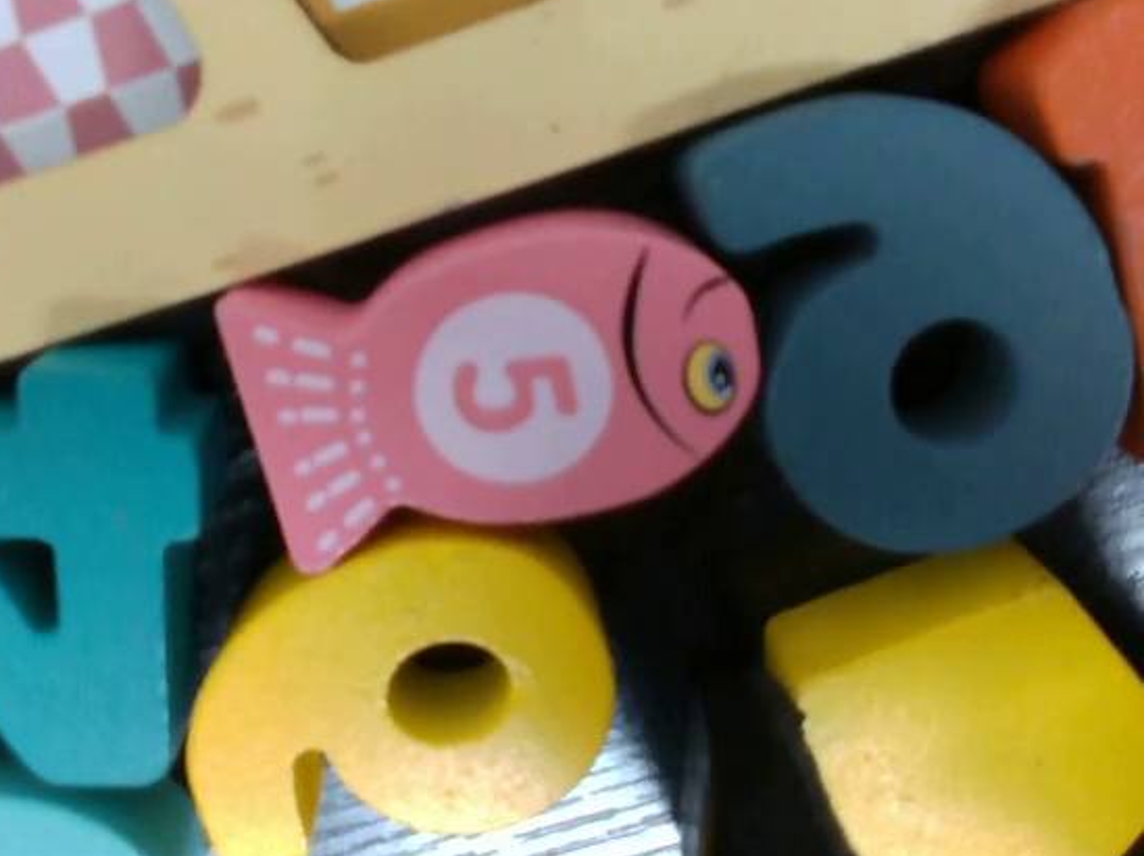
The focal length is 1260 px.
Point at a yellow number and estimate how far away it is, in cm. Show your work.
Location: (415, 705)
Opposite edges: (191, 730), (605, 646)
Span in pixels = √((605 − 191)² + (730 − 646)²) = 422 px
Real span ≈ 3.6 cm
Distance = focal length × real span / span in pixels = 1260 × 3.6 / 422 = 10.7 cm
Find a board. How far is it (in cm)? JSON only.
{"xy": [436, 142], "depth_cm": 9.6}
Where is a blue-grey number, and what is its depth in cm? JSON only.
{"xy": [915, 307], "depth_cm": 9.7}
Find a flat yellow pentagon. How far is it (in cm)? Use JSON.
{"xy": [978, 744], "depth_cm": 10.8}
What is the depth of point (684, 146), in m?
0.097
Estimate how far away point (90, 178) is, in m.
0.098
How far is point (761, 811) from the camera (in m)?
0.088
